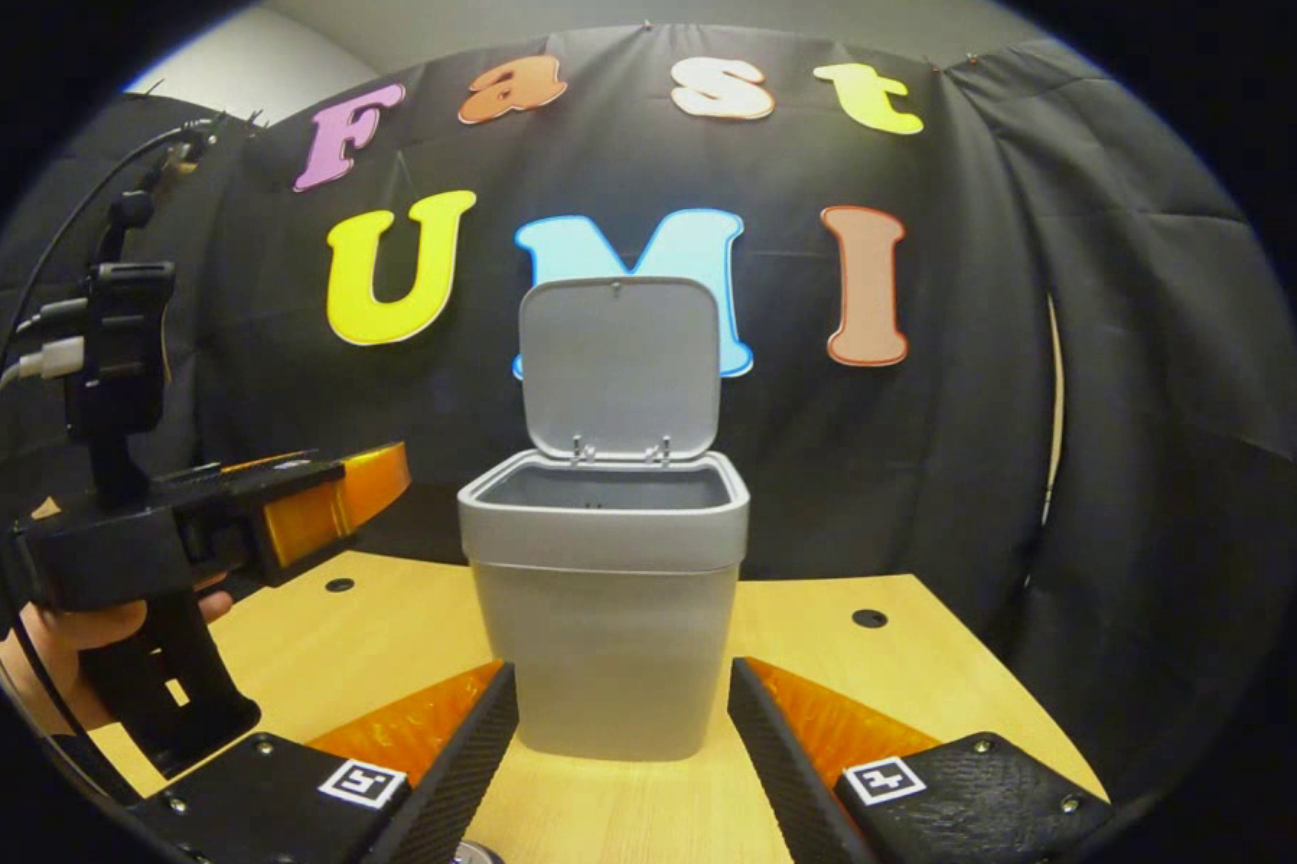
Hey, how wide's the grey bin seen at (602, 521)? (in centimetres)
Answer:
17.6 cm
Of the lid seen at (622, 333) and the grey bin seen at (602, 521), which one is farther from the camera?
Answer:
the lid
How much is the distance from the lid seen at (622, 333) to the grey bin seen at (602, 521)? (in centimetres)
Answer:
23.6 cm
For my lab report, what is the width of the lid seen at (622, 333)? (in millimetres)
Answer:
190 mm
